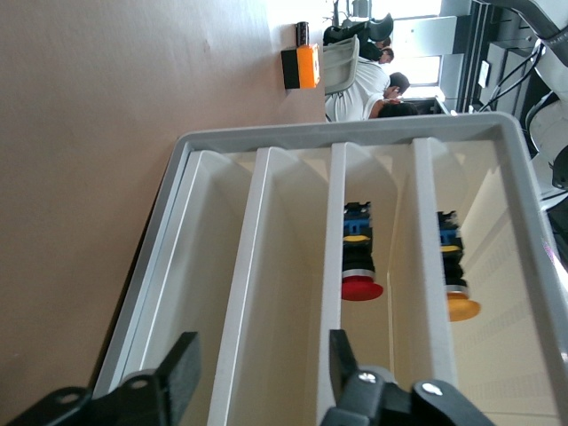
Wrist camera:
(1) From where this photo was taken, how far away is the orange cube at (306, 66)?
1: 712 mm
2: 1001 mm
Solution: 1
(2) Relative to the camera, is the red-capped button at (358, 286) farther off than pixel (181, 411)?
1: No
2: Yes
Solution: 2
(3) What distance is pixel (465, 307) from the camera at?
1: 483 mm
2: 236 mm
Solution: 2
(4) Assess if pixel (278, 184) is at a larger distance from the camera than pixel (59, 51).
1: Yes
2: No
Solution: 1
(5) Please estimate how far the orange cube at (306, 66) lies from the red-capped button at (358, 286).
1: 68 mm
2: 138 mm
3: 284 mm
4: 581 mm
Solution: 4
